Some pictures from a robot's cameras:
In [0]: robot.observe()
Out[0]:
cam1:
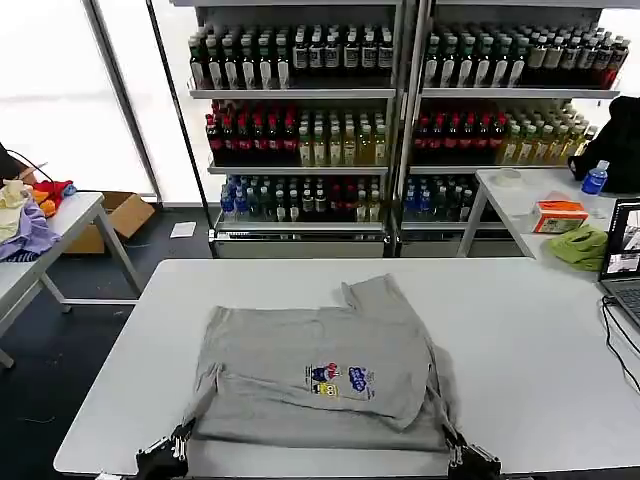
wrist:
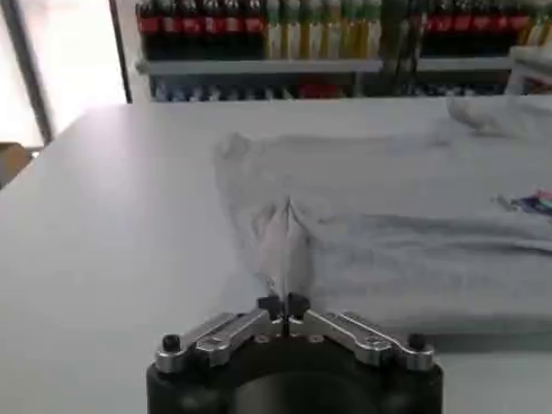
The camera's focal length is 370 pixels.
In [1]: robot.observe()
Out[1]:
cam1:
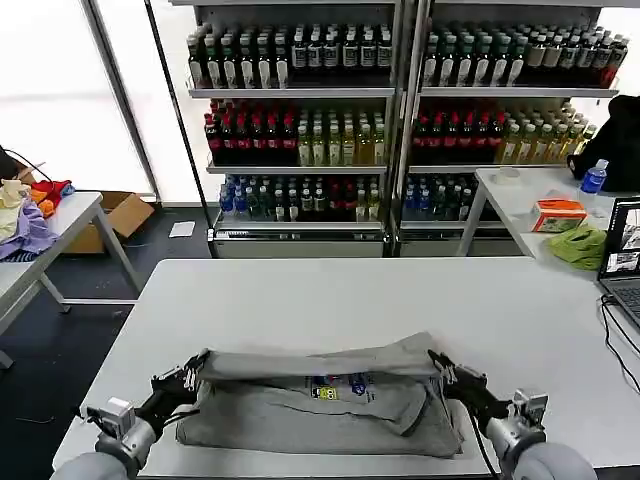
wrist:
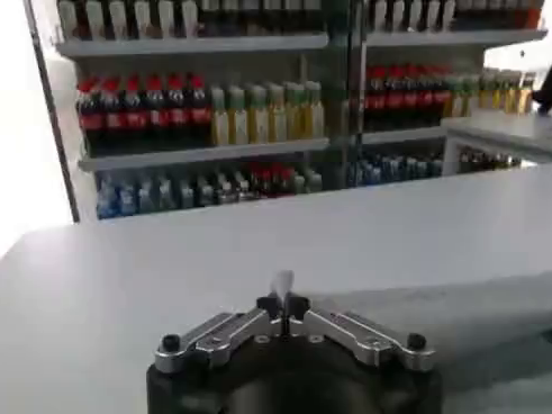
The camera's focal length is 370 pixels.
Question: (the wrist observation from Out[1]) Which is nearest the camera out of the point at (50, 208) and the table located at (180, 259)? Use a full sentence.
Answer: The point at (50, 208) and the table located at (180, 259) differ in depth, and the closer of them is the table located at (180, 259).

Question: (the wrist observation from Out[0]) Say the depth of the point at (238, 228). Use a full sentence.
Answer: Relative to the camera, the point at (238, 228) sits at a depth of 12.3 in.

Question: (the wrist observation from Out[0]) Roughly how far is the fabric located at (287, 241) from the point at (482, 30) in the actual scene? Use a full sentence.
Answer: The 3D distance between the fabric located at (287, 241) and the point at (482, 30) comes to 59.6 in.

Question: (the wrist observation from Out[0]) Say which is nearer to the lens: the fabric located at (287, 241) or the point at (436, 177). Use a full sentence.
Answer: Out of the fabric located at (287, 241) and the point at (436, 177), closest to the camera is the fabric located at (287, 241).

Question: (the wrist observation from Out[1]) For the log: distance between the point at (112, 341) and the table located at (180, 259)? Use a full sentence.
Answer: The 3D distance between the point at (112, 341) and the table located at (180, 259) comes to 5.6 in.

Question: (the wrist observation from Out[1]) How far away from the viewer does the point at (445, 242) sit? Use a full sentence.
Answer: The point at (445, 242) appears at a camera distance of 18.2 in.

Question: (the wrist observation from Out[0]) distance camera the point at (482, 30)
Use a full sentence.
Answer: Along the camera's viewing axis, the point at (482, 30) is 55.1 in out.

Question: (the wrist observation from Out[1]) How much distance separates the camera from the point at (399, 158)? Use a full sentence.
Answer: The estimated depth of the point at (399, 158) from the camera is 63.9 in.

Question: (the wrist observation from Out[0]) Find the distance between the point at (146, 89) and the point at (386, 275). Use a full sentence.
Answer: Taking depth into account, the point at (146, 89) and the point at (386, 275) are 57.6 in apart.

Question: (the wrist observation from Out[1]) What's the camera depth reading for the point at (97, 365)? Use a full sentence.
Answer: The range from the camera to the point at (97, 365) is 11.0 in.

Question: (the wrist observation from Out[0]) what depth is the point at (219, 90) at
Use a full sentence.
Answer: The point at (219, 90) lies at roughly 58.7 in from the camera.

